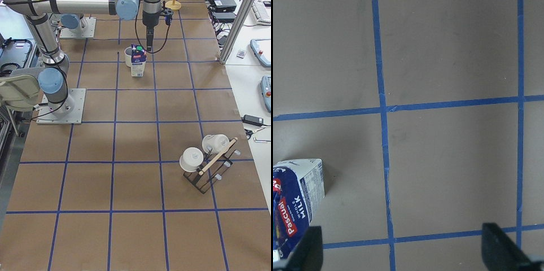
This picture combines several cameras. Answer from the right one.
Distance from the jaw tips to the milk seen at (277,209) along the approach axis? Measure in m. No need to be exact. 0.11
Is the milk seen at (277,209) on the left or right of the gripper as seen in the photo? left
